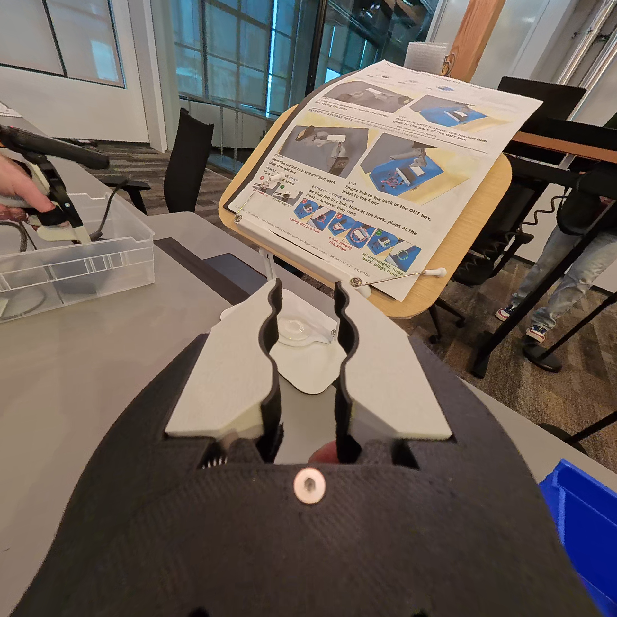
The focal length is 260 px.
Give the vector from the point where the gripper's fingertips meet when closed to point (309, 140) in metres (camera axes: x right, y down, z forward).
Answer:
(0.001, -0.228, 0.222)

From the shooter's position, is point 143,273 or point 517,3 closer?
point 143,273

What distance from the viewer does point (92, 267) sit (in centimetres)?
39.8

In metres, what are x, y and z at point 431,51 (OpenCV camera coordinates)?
(0.524, -1.096, 1.105)

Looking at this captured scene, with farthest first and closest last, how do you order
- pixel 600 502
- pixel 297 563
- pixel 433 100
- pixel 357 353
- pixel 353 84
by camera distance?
pixel 353 84 > pixel 433 100 > pixel 600 502 > pixel 357 353 > pixel 297 563

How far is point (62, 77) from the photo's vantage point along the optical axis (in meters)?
3.412

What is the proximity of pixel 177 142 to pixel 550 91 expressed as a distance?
165.3 cm

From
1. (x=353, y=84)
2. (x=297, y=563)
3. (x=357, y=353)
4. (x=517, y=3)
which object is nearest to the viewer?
(x=297, y=563)

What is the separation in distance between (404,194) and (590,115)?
13.813ft

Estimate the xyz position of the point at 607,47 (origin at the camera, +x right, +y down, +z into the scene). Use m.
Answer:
(2.819, -2.456, 2.438)

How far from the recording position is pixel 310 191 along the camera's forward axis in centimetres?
34.9

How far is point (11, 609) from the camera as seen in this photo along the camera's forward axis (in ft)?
0.597

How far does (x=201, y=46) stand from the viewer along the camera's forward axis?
172.72 inches

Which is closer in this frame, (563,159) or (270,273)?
(270,273)

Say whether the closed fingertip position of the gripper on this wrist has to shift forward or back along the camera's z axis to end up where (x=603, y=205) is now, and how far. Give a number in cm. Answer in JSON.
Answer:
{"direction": "forward", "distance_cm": 116.9}

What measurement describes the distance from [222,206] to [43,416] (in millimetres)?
333

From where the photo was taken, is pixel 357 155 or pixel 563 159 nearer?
pixel 357 155

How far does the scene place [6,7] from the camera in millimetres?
2891

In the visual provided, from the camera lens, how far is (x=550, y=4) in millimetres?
2283

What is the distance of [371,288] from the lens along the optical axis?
29.1 cm

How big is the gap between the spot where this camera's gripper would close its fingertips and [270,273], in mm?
297

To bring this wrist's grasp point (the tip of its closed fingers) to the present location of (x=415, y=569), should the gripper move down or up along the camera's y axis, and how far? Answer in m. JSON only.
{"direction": "down", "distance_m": 0.055}

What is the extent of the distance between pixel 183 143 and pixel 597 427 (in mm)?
2303

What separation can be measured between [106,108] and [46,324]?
17.521ft

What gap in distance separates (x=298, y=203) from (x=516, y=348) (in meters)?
2.301

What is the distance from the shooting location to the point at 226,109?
4715mm

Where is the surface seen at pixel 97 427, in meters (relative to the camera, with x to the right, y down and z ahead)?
(-0.229, 0.129, 0.281)
